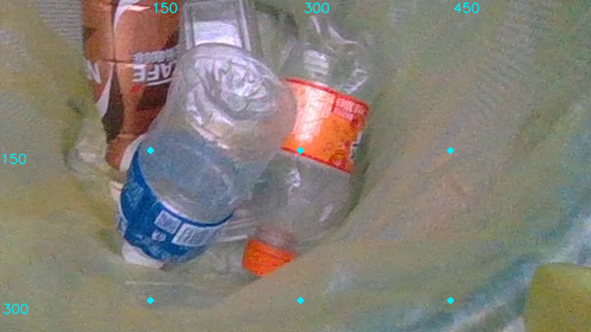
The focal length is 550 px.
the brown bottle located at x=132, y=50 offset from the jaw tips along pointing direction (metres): 0.22
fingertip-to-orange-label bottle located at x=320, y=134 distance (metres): 0.23
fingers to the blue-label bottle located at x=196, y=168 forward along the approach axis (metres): 0.18
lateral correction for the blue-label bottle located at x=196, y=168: left
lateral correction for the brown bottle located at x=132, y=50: left
